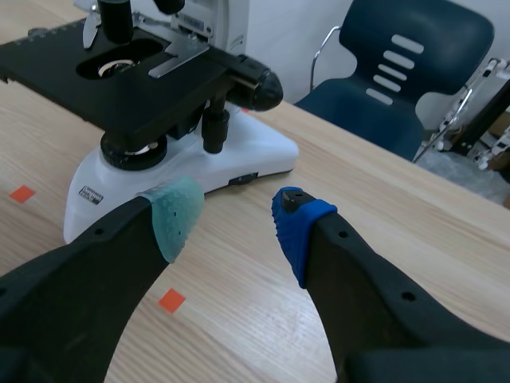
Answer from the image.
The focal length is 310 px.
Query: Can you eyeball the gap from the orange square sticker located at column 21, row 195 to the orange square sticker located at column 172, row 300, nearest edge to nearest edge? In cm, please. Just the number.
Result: 19.7
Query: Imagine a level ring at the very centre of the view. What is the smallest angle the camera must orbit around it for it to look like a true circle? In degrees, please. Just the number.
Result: 40
